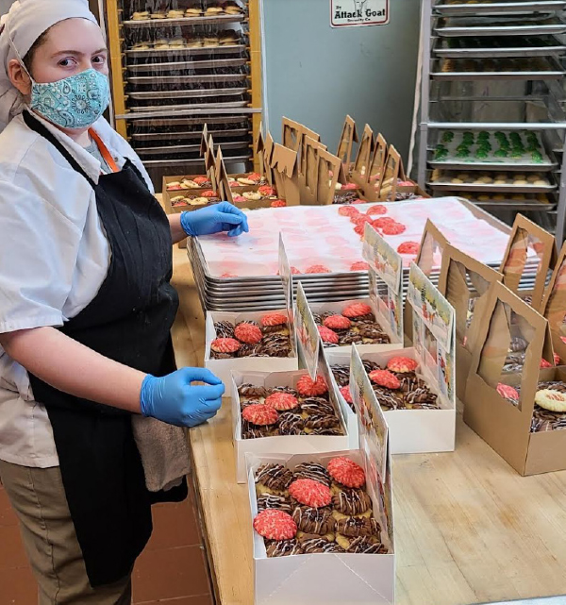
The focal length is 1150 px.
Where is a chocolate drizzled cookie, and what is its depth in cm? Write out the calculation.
Position in the image: (357, 527)
Opposite edges: (336, 527), (380, 527)
Apparent size = 380 − 336 = 44 px
Real size ≈ 6.1 cm
Distance = focal length × real size / apparent size = 1150 × 6.1 / 44 = 159.4 cm
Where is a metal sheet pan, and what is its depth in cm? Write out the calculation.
Position in the image: (502, 75)
Opposite edges: (430, 75), (565, 72)
Apparent size = √((565 − 430)² + (75 − 72)²) = 135 px
Real size ≈ 43.9 cm
Distance = focal length × real size / apparent size = 1150 × 43.9 / 135 = 374.0 cm
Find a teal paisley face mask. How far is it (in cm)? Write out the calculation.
Position in the image: (72, 99)
Opposite edges: (29, 106), (109, 92)
Apparent size = √((109 − 29)² + (106 − 92)²) = 81 px
Real size ≈ 13.3 cm
Distance = focal length × real size / apparent size = 1150 × 13.3 / 81 = 188.8 cm
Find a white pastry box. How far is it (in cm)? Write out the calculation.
Position in the image: (408, 420)
Opposite edges: (330, 350), (453, 449)
Apparent size = √((453 − 330)² + (449 − 350)²) = 158 px
Real size ≈ 24.5 cm
Distance = focal length × real size / apparent size = 1150 × 24.5 / 158 = 178.3 cm
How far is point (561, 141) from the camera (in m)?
3.879
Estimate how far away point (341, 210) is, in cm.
273.4
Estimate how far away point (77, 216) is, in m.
1.820
